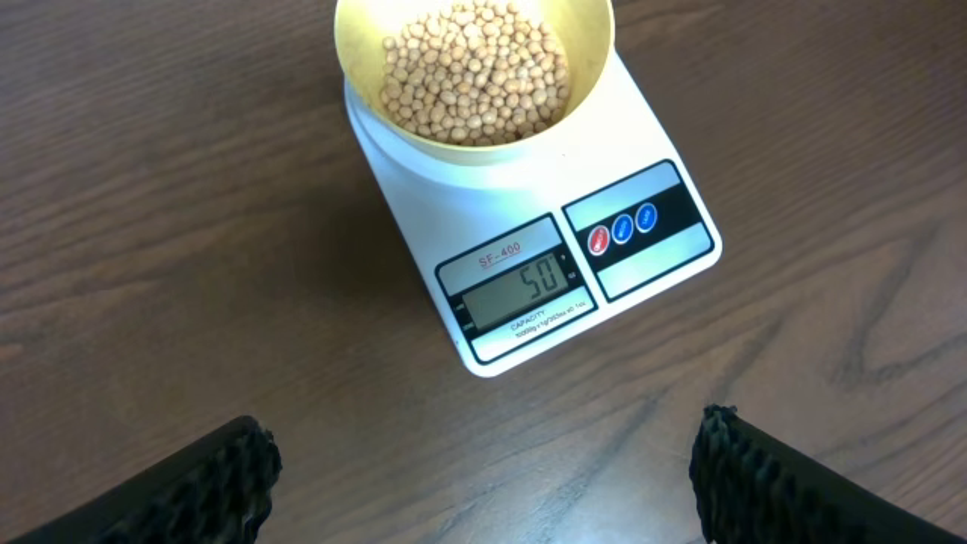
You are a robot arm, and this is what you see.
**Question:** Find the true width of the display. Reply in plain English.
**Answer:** 2.0 centimeters or so.

